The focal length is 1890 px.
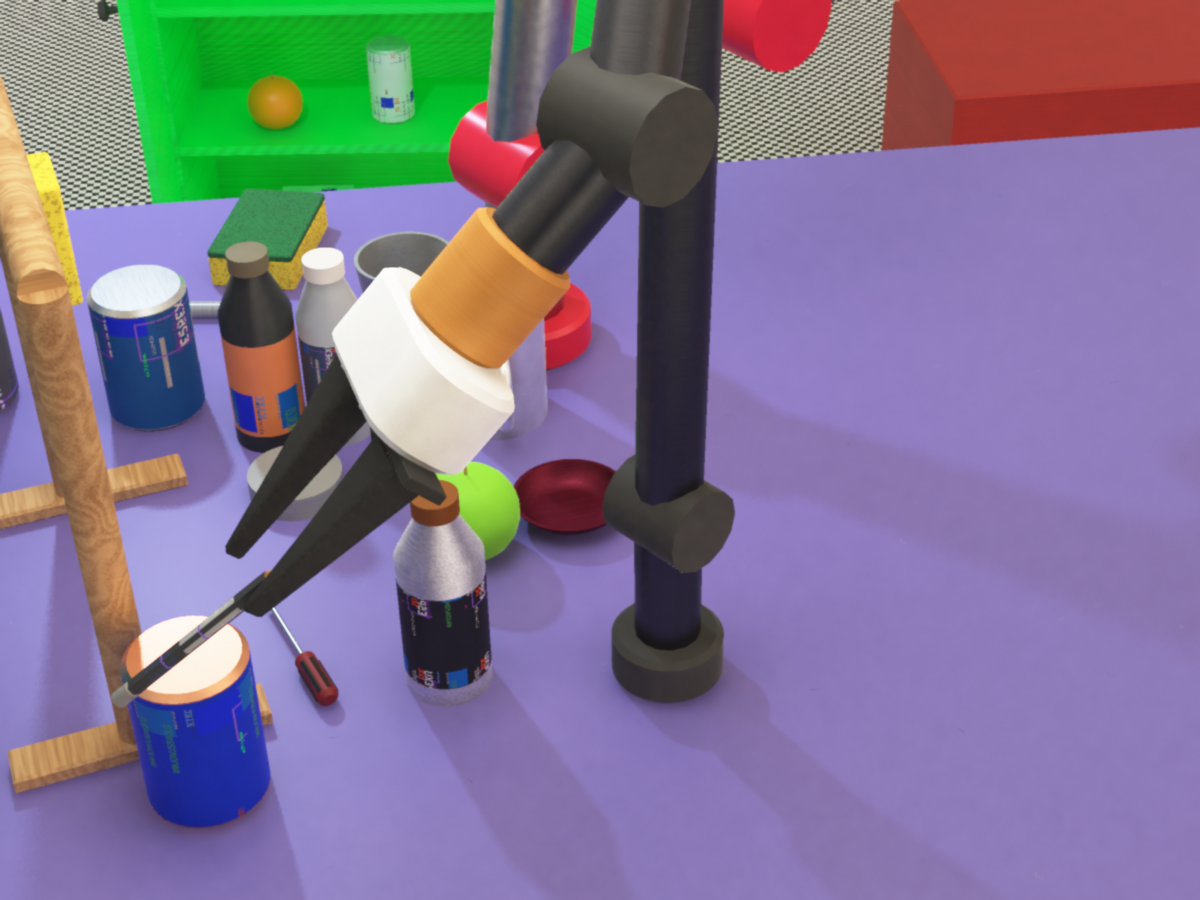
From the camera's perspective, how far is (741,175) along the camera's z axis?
69.95 inches

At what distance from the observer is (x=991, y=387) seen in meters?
1.487

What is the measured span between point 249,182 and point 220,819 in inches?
86.14

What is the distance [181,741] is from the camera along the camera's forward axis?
107.8 cm

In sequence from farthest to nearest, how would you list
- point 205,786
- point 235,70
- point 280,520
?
point 235,70 > point 280,520 > point 205,786

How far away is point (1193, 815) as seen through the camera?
44.20 inches

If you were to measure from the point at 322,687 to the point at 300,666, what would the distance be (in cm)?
2.9

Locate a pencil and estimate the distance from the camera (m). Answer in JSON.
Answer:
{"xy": [186, 645], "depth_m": 0.928}

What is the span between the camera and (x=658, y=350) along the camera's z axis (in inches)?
41.94

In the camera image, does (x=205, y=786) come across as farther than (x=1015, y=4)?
No

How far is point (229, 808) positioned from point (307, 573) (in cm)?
29.2

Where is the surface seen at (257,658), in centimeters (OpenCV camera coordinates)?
(-22.6, 13.8, 124.6)

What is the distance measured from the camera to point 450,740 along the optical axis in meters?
1.183

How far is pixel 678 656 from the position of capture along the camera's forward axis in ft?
3.905

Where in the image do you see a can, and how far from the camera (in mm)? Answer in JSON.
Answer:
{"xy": [146, 347], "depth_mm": 1407}

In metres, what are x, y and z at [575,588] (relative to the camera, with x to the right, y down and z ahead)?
(-0.017, 0.095, 1.299)

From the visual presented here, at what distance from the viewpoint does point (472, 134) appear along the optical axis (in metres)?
1.442

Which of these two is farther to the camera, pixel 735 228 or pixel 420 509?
pixel 735 228

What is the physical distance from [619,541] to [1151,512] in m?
0.384
